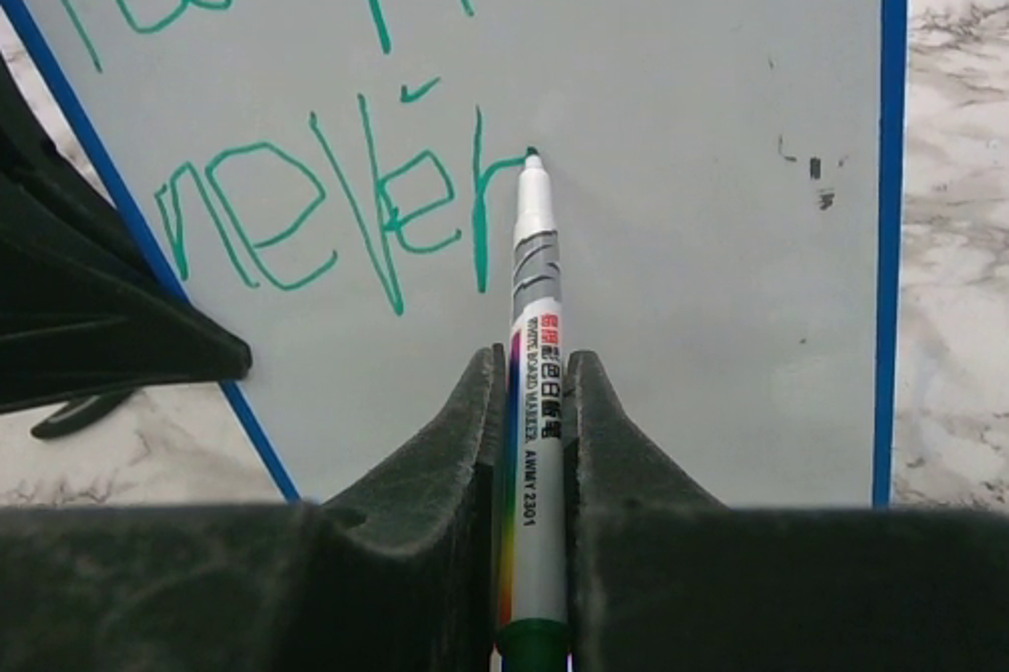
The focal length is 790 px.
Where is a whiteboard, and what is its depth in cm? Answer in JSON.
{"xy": [303, 7], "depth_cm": 18.4}
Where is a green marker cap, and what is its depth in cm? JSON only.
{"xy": [530, 644], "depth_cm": 8.9}
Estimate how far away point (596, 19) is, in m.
0.183
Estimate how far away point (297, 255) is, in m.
0.224
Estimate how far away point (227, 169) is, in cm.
20.9
